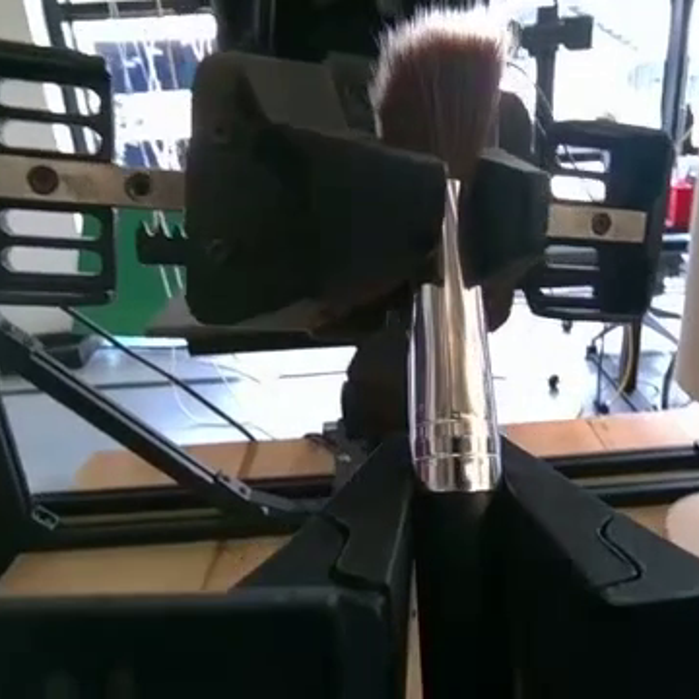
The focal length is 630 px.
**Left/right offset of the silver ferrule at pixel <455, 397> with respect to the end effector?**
0.2 cm left, more or less.

